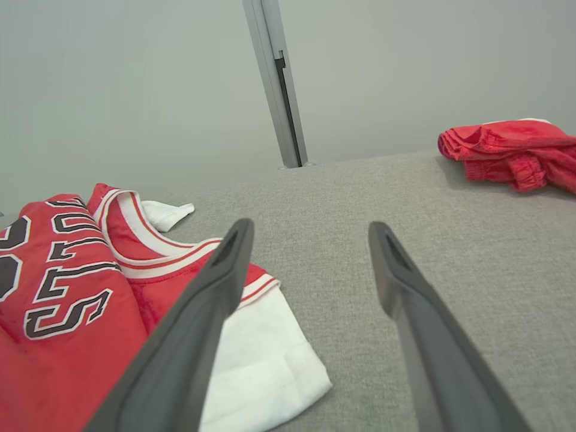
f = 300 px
From where the picture was taken, pixel (x=446, y=65) is about 21.7 inches away.
Taking depth into account, pixel (x=446, y=65) and pixel (x=228, y=351) are 25.2 inches apart.
The distance from pixel (x=476, y=291) to pixel (x=55, y=335) is 11.8 inches.
Relative to the camera, pixel (x=228, y=351) sits at a depth of 7.7 inches.
Pixel (x=485, y=326) has a depth from the camera of 6.6 inches.
